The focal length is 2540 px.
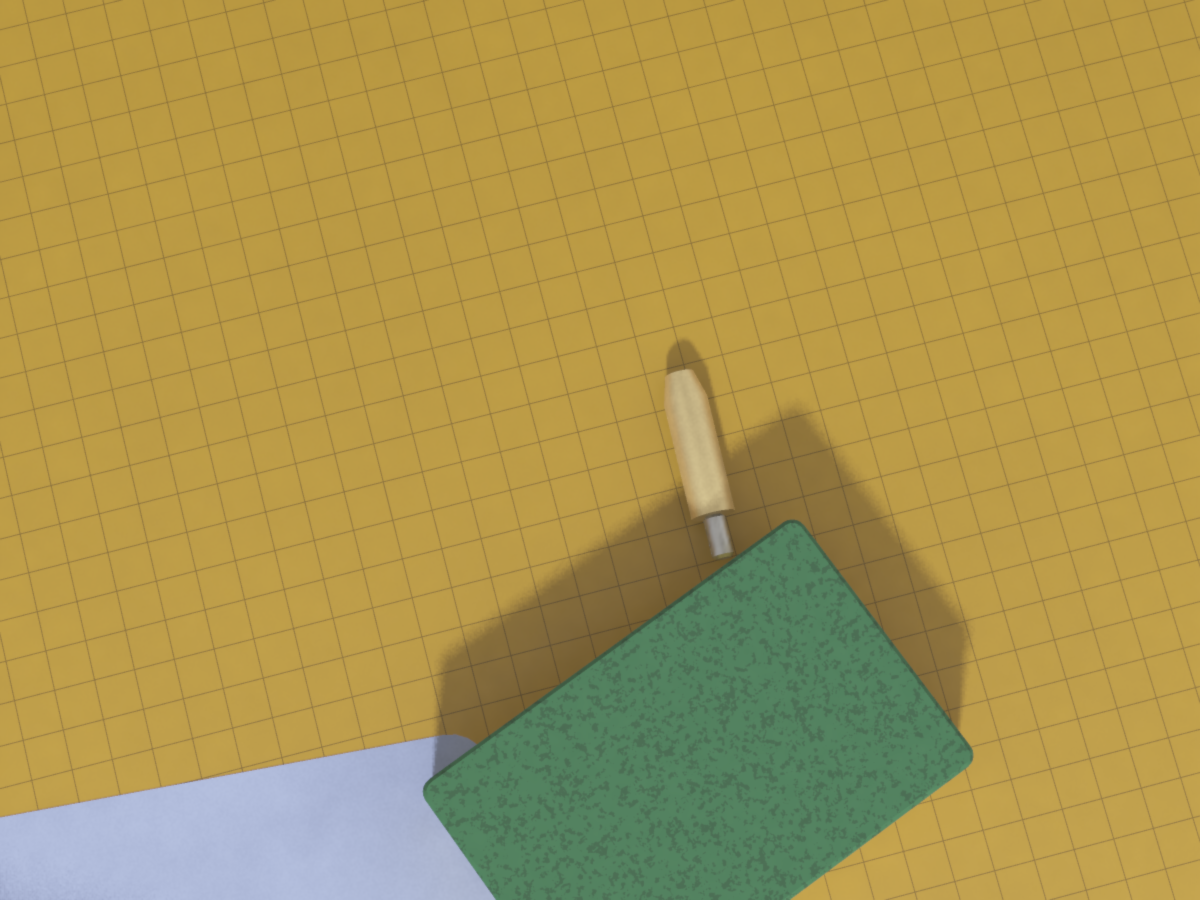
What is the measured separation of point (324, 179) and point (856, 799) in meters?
0.208

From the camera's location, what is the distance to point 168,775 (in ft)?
2.034

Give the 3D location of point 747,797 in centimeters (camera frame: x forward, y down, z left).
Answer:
(58.8, 8.0, -3.4)

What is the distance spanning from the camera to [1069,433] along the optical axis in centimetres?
63.7

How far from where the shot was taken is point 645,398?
63.9cm

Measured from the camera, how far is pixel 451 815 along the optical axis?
58.7 cm

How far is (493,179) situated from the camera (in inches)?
25.58

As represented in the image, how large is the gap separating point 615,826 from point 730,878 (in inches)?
1.14

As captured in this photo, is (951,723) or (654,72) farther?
(654,72)

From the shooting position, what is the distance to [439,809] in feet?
1.927

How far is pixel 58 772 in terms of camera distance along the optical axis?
62.0 cm

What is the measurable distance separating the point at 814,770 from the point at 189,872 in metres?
0.154

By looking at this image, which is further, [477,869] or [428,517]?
[428,517]

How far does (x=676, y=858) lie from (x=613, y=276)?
15.1cm

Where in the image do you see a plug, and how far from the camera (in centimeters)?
(699, 458), 62.4 centimeters

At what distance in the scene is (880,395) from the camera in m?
0.639

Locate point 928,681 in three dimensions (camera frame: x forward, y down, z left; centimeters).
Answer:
(62.5, 5.7, -8.1)
